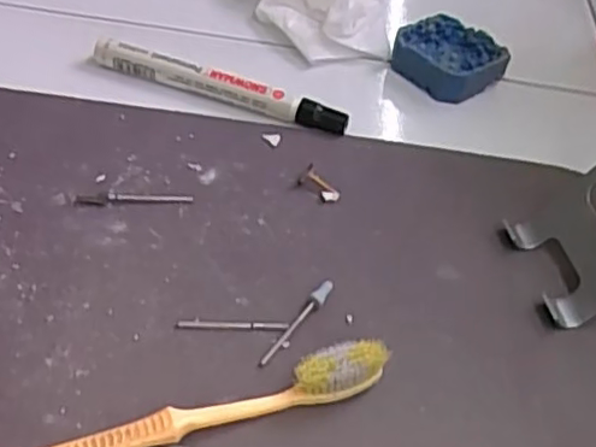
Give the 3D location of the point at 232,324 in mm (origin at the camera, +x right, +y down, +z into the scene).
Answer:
(-26, 41, 291)

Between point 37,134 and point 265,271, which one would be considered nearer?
point 265,271

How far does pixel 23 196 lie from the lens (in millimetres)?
328

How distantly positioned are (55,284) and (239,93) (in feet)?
0.49

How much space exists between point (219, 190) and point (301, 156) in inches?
1.91

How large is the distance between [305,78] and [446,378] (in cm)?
20.9

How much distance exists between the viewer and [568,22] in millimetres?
492

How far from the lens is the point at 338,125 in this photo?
383mm

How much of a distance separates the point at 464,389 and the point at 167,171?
0.552 feet

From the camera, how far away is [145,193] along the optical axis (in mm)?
337

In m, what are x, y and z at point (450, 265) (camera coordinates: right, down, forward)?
(0.068, 0.019, 0.326)

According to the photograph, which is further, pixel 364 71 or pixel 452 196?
pixel 364 71

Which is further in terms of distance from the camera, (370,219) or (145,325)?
(370,219)

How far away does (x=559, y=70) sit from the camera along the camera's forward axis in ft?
1.53

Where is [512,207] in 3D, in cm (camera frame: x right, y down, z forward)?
(10.3, -0.8, 35.5)

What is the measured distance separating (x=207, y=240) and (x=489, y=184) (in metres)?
0.15

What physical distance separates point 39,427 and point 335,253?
0.14 metres

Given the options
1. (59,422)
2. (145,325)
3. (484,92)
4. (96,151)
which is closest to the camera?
(59,422)

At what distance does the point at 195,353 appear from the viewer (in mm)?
283

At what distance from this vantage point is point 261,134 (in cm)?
37.9

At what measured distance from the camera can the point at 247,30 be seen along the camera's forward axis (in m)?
0.45

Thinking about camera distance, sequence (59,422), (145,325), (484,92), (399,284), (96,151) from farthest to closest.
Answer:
(484,92) → (96,151) → (399,284) → (145,325) → (59,422)

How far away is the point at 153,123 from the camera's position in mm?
376
